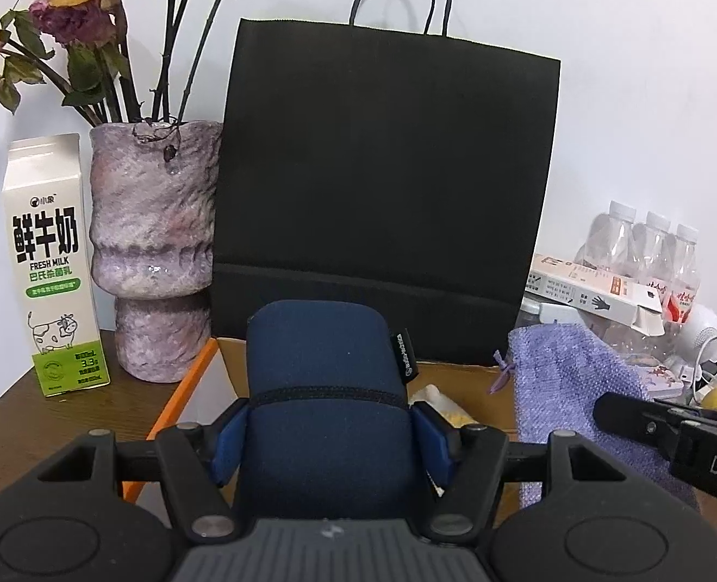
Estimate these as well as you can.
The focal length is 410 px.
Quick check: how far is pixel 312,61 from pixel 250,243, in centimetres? 14.8 centimetres
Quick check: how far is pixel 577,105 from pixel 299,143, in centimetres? 31.1 centimetres
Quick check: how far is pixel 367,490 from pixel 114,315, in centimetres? 34.8 centimetres
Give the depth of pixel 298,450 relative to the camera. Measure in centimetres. 12.0 centimetres
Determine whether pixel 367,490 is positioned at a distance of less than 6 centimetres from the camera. nope
